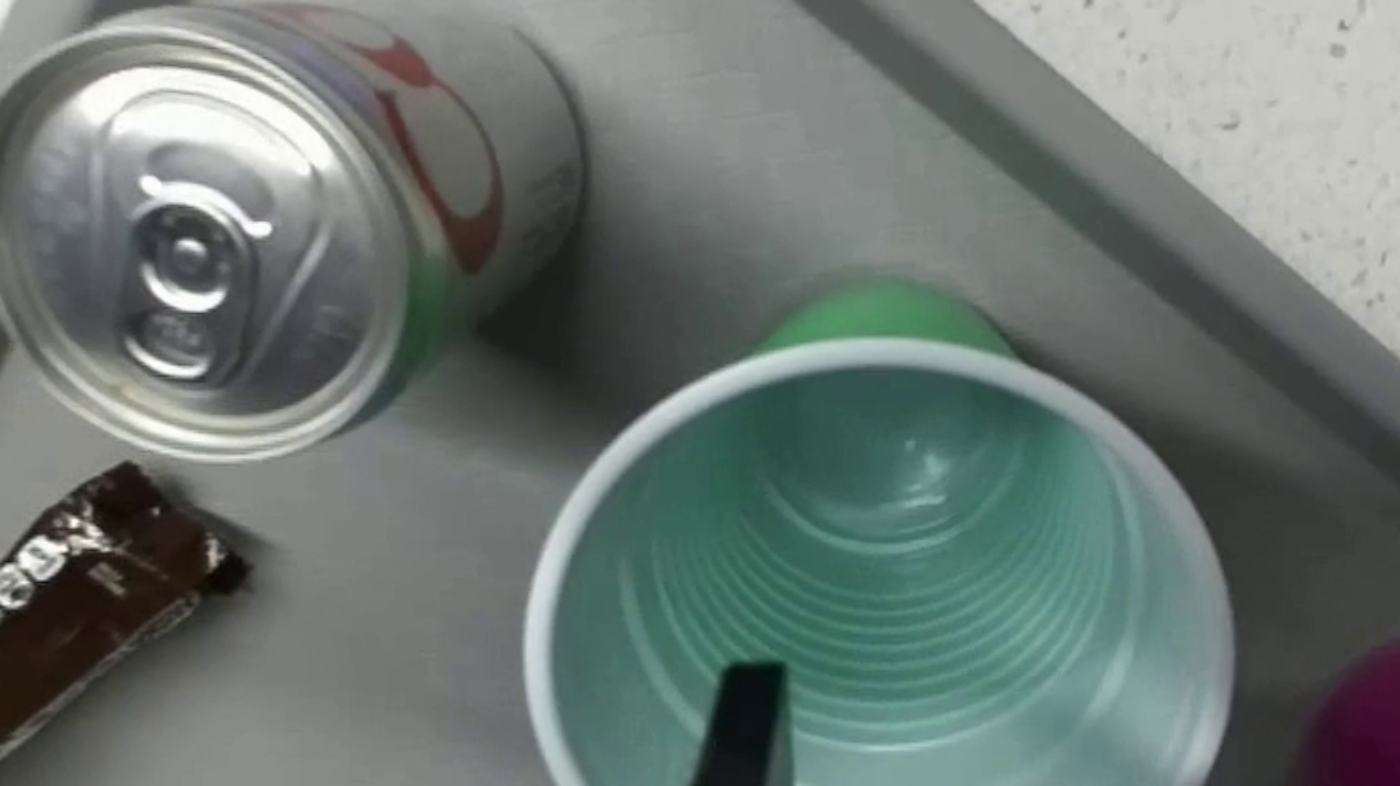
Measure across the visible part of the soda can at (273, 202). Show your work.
Physical size ≈ 5.6 cm
Opposite edges: (267, 5), (282, 456)
Size in the image = √((282 − 267)² + (456 − 5)²) = 451 px
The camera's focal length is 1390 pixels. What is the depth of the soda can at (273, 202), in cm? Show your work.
Distance from the camera = focal length × physical size / size in the image = 1390 × 5.6 / 451 = 17.3 cm
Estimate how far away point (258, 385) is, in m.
0.178
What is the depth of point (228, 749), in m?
0.326
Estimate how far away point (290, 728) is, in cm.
32.3
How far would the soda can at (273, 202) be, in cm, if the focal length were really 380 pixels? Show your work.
Distance from the camera = focal length × physical size / size in the image = 380 × 5.6 / 451 = 4.7 cm
